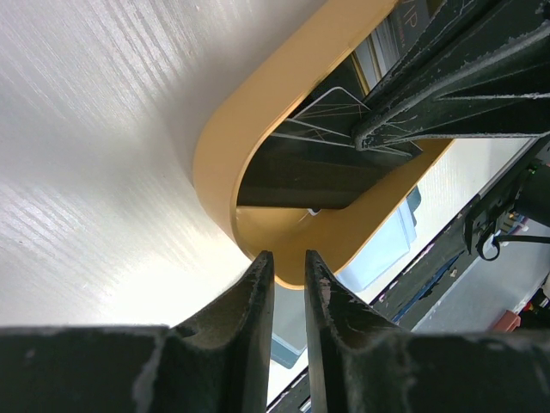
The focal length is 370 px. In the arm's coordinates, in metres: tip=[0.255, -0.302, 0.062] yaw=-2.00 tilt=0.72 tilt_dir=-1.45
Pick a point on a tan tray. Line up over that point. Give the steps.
Tan tray: at (280, 230)
Spot straight below the gripper: (238, 213)
Gap right in the picture ≈ 0.028 m
Gap up in the picture ≈ -0.023 m
Picture right, in the arm's axes = (cos(yaw), sin(yaw)) = (cos(-2.00), sin(-2.00)) = (-0.416, -0.909)
Picture up, in the arm's axes = (-sin(yaw), cos(yaw)) = (0.909, -0.416)
Move = gap right × picture right + gap up × picture up = 0.028 × (-0.416, -0.909) + (-0.023) × (0.909, -0.416) = (-0.033, -0.016) m
New position = tip + move = (0.255, -0.302) + (-0.033, -0.016) = (0.222, -0.318) m
Length of the move = √((-0.033)² + (-0.016)²) = 0.037 m
Lined up to begin with (within 0.02 m)? 0.037 ≥ 0.02, so no
